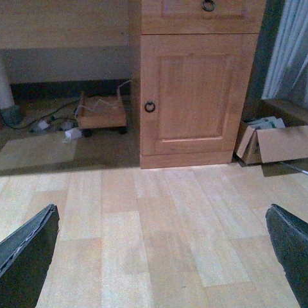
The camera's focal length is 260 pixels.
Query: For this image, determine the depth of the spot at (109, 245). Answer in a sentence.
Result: The camera is 74.4 cm from the spot at (109, 245).
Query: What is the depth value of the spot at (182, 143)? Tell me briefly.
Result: Around 108.4 cm.
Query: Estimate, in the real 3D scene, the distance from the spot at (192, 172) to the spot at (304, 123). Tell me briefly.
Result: About 53.5 cm, straight-line.
